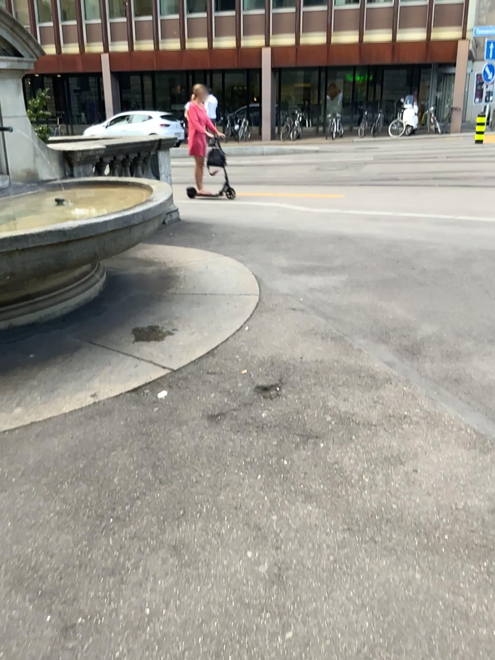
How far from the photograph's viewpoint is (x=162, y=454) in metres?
2.80

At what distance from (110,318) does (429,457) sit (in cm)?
251

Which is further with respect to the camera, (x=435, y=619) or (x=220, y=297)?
(x=220, y=297)

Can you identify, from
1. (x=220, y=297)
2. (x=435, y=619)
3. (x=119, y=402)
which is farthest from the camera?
(x=220, y=297)

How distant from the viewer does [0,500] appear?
2466mm

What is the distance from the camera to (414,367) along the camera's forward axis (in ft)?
12.0

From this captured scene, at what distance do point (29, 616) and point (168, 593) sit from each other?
0.43m

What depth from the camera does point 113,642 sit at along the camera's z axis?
1.84 metres

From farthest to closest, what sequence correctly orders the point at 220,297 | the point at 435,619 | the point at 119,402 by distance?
the point at 220,297, the point at 119,402, the point at 435,619

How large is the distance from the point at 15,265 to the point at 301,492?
216 cm

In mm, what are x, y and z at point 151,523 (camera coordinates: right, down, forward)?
(-361, 726, 2354)

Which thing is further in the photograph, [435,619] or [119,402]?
[119,402]

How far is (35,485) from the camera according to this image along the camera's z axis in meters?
2.56

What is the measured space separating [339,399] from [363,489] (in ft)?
2.64

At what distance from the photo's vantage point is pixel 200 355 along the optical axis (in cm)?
382

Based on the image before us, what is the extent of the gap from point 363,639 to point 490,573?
537 millimetres

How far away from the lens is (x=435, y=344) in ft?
13.1

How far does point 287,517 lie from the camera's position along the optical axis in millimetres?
2373

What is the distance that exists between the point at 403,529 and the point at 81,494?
126 centimetres

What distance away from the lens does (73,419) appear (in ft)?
10.2

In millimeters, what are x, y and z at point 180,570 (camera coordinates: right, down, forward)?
(-227, 810, 2124)

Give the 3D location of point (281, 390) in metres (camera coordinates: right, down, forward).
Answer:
(0.19, 0.33, 3.40)
